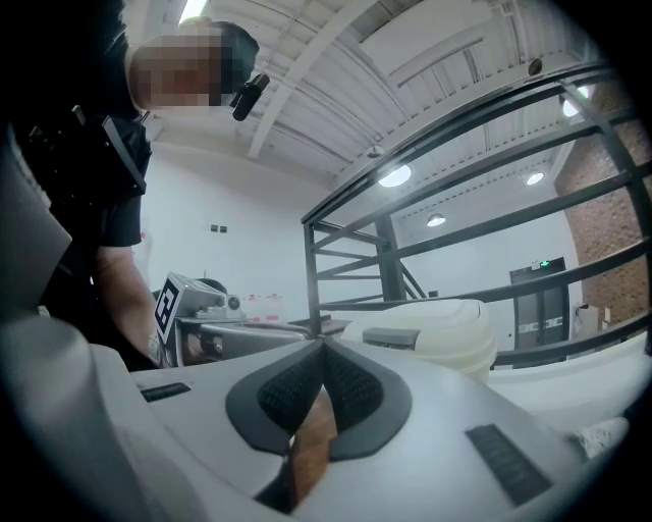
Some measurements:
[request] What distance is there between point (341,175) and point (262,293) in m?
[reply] 3.28
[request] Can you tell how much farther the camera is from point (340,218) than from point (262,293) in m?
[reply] 1.41
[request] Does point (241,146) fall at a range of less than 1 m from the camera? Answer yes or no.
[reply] no
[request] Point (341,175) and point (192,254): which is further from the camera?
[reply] point (341,175)
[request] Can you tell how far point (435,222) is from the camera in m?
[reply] 4.10
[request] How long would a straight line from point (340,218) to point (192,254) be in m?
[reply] 3.05
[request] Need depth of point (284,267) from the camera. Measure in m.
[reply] 2.54
